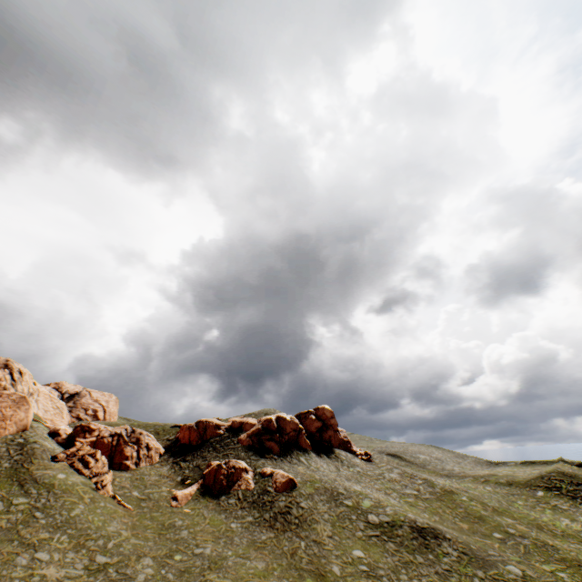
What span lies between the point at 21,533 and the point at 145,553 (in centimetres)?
945

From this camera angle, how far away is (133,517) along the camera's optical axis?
29.0 m

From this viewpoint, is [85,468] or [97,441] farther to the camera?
[97,441]

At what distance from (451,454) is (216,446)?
6609cm

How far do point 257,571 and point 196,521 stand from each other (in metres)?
9.58

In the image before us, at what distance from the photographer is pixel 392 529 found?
1225 inches

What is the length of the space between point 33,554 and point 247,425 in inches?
1200

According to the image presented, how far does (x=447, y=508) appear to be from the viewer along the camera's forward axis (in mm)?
38188

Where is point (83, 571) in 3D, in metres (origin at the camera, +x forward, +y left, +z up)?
(21.33, 15.23, -20.56)

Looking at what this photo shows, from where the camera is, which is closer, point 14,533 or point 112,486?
point 14,533

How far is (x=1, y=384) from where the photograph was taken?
172ft

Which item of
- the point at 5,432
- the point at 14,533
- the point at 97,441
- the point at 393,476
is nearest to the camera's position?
the point at 14,533

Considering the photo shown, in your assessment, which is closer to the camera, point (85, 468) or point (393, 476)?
point (85, 468)

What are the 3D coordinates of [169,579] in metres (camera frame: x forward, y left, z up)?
(22.31, 9.31, -22.14)

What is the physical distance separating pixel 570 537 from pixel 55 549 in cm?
5249

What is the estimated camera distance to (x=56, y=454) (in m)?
33.6

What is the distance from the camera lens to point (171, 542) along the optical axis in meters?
26.5

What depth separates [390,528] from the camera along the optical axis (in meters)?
31.2

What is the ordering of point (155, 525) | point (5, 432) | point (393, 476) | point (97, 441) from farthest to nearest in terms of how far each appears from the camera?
point (393, 476) → point (97, 441) → point (5, 432) → point (155, 525)

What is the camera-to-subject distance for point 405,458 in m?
69.6

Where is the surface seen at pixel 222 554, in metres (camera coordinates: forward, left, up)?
(25.61, 6.04, -23.17)

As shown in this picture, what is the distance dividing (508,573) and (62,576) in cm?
3692

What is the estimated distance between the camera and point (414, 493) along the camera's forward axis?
41.6 m
